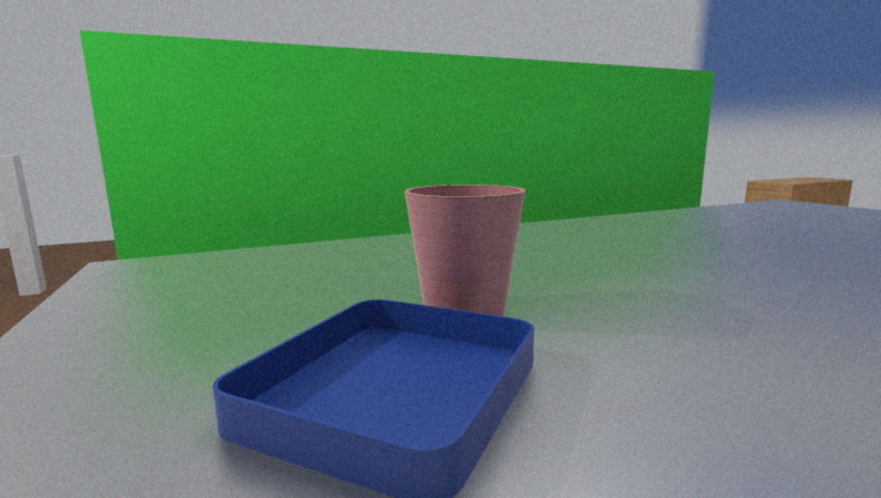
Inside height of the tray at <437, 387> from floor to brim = 0.02 meters
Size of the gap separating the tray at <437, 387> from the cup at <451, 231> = 0.02 meters
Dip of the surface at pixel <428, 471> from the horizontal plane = 90 deg
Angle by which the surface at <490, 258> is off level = 82 deg
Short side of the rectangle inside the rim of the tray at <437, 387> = 0.12 meters
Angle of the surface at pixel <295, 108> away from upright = 0 deg
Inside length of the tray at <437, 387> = 0.13 meters
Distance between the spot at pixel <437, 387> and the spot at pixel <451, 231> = 0.10 meters
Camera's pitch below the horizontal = 13 deg
